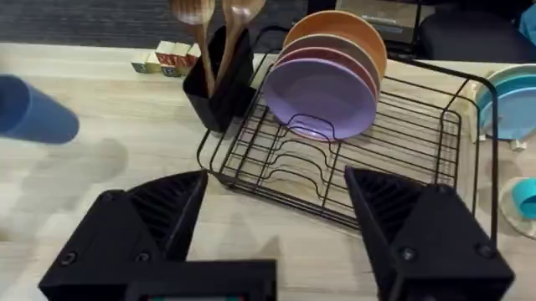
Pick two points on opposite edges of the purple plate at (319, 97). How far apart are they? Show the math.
Actual span ≈ 17.3 cm
Opposite edges: (265, 81), (374, 117)
Span in the image = √((374 − 265)² + (117 − 81)²) = 115 px
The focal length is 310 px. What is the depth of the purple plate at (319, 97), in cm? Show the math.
Distance = focal length × actual span ÷ span in the image = 310 × 17.3 ÷ 115 = 46.6 cm
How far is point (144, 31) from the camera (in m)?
1.77
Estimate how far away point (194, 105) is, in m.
0.47
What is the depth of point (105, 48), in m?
0.66
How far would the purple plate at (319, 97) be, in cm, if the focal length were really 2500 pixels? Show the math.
Distance = focal length × actual span ÷ span in the image = 2500 × 17.3 ÷ 115 = 376.1 cm
